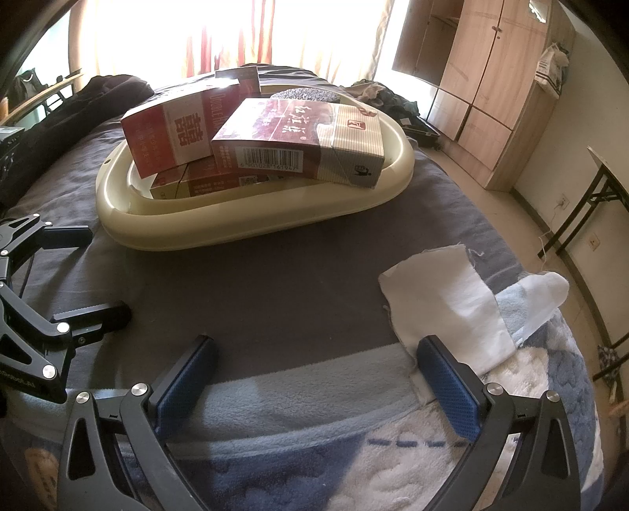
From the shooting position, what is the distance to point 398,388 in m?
0.10

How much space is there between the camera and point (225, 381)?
9.5cm

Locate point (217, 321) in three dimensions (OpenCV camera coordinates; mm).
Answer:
(-50, 28, 114)

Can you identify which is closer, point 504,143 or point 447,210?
point 447,210

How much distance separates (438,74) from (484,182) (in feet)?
3.12

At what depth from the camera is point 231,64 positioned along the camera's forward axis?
4.113 ft

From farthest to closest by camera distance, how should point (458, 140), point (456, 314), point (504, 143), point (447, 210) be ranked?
1. point (458, 140)
2. point (504, 143)
3. point (447, 210)
4. point (456, 314)

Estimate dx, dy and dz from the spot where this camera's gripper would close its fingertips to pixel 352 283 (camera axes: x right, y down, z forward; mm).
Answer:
(18, -27, 3)

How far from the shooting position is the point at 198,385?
8.3 cm

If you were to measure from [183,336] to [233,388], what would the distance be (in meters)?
0.04

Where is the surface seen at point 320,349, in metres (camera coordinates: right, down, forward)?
(0.001, 0.039, 0.110)

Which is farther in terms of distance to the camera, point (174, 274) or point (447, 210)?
point (447, 210)

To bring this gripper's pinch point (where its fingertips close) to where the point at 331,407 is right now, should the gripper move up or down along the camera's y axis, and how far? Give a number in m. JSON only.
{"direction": "down", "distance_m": 0.022}

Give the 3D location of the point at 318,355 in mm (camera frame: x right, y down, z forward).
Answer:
(0, 41, 108)

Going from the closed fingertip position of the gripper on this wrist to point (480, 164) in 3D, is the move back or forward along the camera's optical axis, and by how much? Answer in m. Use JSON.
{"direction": "forward", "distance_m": 1.152}

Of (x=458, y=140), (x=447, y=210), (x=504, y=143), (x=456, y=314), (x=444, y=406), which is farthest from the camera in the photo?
(x=458, y=140)

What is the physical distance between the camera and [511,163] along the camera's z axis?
115.7cm

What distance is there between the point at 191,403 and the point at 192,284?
0.07m

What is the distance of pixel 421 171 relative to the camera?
20.1 centimetres

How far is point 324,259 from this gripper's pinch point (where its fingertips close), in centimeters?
4.3

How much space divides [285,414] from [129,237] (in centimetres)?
10.9

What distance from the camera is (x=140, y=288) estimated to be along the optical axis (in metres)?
0.12

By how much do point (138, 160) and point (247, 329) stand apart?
5.18 inches

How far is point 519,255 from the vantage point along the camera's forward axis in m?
0.96

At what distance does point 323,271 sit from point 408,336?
0.190 ft

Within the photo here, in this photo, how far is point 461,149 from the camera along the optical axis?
138.4 centimetres

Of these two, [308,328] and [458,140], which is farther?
[458,140]
